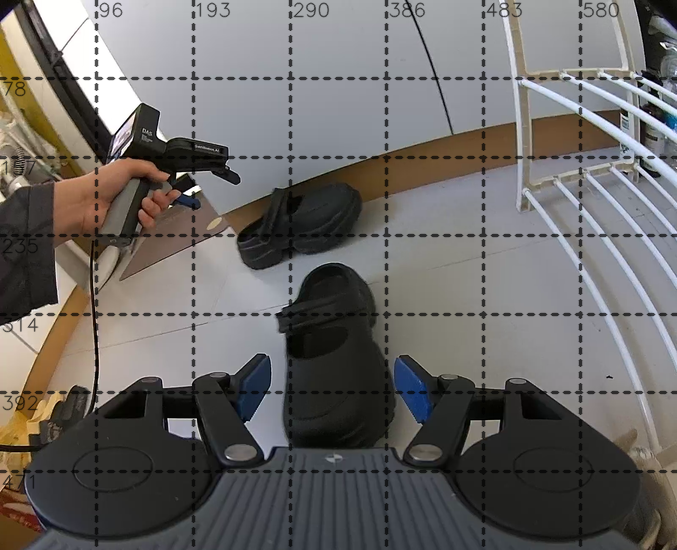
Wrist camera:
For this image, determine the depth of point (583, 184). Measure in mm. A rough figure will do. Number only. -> 400
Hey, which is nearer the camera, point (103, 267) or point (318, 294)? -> point (318, 294)
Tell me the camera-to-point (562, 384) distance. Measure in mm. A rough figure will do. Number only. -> 252
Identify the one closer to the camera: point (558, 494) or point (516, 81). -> point (558, 494)
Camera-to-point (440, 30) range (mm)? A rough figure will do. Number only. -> 340
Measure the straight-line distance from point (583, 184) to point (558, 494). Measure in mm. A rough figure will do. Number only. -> 573
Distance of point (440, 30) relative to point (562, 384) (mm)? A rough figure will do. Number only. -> 503
